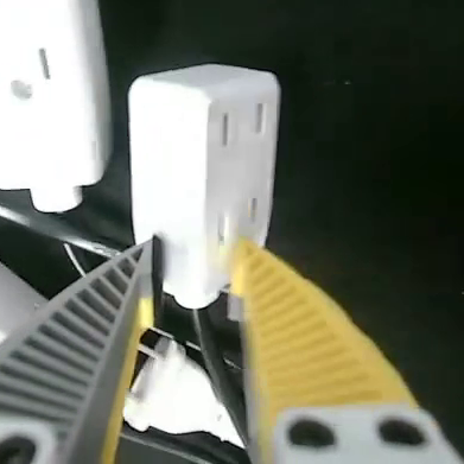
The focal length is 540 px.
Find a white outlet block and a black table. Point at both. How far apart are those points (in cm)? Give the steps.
White outlet block: pixel (203, 161), depth: about 10.0 cm
Black table: pixel (438, 72), depth: about 11.8 cm
Difference in the image plane: about 5.5 cm
Depth difference = 11.8 - 10.0 = 1.8 cm
Straight-line distance = sqrt(difference in the image plane^2 + depth difference^2) = sqrt(5.5^2 + 1.8^2) = 5.8 cm
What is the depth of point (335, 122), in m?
0.123
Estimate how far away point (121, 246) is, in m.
0.137
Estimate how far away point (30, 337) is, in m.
0.093
